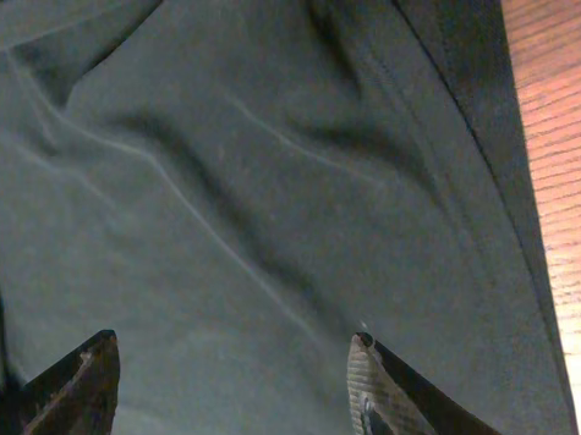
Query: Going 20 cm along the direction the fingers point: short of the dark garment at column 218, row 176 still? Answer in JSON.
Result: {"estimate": false}
